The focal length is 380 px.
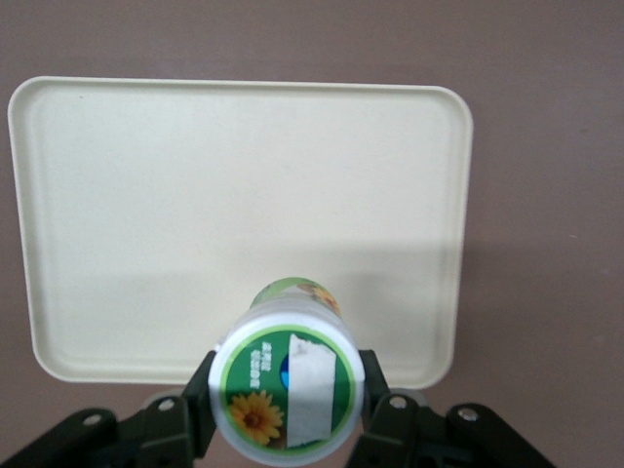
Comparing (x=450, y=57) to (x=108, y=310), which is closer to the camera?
(x=450, y=57)

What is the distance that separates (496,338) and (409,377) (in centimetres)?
9.0

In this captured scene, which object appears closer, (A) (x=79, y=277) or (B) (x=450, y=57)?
(B) (x=450, y=57)

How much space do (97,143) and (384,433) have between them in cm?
33.1

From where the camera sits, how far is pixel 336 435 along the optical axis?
12.9 cm

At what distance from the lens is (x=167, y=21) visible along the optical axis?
305 mm

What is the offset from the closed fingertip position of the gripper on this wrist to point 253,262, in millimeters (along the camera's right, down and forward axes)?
(-46, -28, 182)

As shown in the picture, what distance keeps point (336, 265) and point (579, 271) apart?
8.84 inches

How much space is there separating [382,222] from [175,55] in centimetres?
22.5

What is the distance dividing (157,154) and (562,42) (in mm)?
354

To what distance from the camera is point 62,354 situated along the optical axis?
35.0 cm

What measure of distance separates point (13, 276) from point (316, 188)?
0.938 feet

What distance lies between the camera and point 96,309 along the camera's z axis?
34.2cm

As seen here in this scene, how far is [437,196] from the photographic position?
1.076 ft

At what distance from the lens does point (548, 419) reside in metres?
0.37

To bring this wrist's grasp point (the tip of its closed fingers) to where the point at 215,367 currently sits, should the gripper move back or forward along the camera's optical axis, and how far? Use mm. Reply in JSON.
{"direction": "back", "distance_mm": 30}

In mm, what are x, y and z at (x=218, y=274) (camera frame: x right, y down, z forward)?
(-88, 36, 338)

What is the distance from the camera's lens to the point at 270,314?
128mm

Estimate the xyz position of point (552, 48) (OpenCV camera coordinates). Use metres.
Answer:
(0.197, -0.156, 0.312)

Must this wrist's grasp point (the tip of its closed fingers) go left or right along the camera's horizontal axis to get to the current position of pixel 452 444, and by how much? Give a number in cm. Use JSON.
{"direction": "right", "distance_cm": 4.4}

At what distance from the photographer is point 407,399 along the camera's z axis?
10.5 centimetres

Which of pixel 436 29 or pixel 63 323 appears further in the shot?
pixel 63 323

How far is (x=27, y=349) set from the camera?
34.9 cm

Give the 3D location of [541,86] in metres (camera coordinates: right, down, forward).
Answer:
(0.191, -0.126, 0.316)

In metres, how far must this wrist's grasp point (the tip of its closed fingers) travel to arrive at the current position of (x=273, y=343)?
0.03
